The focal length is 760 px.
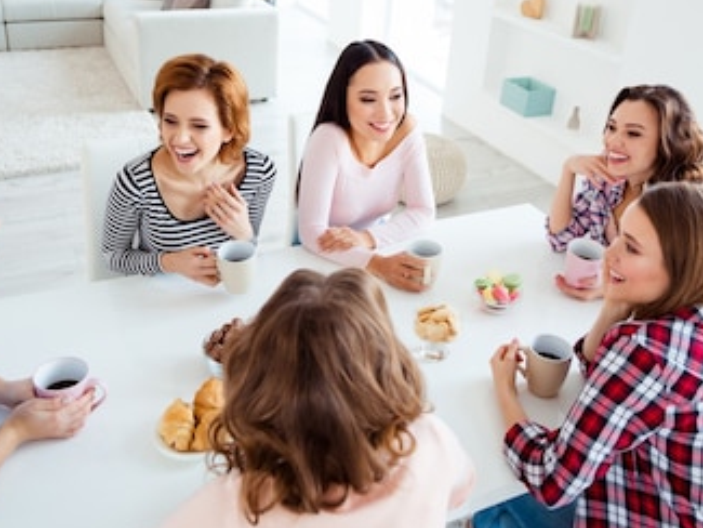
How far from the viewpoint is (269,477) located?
2.72 ft

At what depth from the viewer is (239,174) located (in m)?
1.73

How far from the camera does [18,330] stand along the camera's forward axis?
1409mm

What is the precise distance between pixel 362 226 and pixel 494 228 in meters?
0.36

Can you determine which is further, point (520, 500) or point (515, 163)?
point (515, 163)

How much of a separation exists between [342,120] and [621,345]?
1.01 metres

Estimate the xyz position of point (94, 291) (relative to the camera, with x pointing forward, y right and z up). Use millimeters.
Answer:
(1530, -511, -51)

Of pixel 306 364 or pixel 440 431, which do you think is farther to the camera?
pixel 440 431

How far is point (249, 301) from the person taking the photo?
153 centimetres

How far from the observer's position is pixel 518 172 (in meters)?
3.96

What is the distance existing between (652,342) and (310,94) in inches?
161

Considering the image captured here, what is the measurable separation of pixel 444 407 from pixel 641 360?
0.35 metres

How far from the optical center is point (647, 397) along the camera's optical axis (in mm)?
1052

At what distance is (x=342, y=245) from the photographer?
66.6 inches

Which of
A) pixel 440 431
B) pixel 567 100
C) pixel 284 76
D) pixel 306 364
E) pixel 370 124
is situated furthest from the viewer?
pixel 284 76

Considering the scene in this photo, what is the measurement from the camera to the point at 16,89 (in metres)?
4.58

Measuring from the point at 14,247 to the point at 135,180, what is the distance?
5.54ft

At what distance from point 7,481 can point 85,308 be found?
1.43 feet

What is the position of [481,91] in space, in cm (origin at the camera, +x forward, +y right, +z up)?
(427, 75, 99)

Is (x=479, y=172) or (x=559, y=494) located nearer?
(x=559, y=494)

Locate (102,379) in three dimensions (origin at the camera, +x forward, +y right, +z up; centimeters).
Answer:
(129, -41, -19)

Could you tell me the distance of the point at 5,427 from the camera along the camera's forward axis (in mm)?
1120

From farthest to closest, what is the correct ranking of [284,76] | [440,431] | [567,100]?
[284,76] > [567,100] > [440,431]
